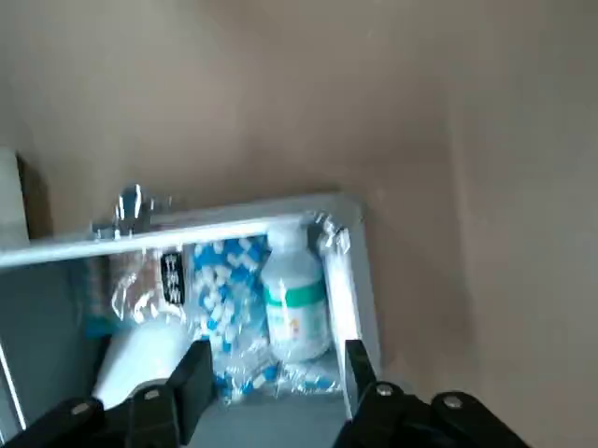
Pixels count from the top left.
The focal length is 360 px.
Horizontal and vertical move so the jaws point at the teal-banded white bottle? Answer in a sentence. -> The move is 0.3 cm to the right and 1.1 cm up.
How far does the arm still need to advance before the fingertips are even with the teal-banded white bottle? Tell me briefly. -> Close to 9.4 cm.
